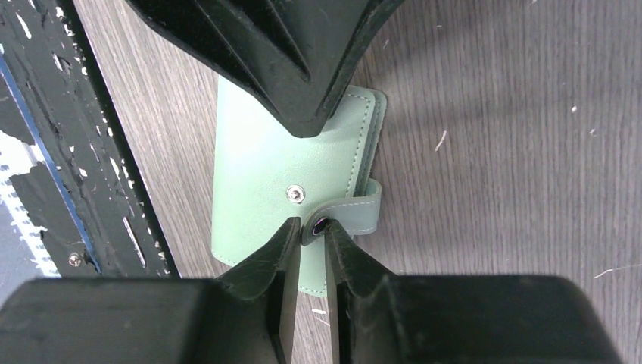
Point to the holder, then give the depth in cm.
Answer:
(253, 159), 15.4 cm

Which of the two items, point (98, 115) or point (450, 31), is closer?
point (450, 31)

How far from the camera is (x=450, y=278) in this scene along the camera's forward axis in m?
0.03

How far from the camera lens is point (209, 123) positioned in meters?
0.18

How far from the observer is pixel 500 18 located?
0.12m

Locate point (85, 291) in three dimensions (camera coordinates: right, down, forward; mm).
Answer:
(-24, 11, 33)

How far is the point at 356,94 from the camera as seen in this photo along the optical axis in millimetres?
139

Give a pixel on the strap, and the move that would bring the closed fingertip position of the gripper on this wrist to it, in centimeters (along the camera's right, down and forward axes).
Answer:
(355, 217), offset (2.0, -0.4, -0.1)

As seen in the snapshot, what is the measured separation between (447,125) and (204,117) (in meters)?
0.12

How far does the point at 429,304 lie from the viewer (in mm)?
32

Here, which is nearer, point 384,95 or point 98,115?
point 384,95

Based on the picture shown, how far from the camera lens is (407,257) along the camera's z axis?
0.562 feet

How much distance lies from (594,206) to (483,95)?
6.8 centimetres

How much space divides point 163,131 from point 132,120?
0.070 feet

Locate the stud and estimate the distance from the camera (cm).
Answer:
(297, 195), 15.2 cm

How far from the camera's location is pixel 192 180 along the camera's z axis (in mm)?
193

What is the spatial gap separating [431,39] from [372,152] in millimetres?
52

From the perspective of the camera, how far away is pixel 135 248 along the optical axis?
8.92 inches

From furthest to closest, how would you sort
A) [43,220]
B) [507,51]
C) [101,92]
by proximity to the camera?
[43,220] → [101,92] → [507,51]

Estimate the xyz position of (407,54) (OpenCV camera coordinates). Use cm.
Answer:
(3.8, -5.6, 13.8)
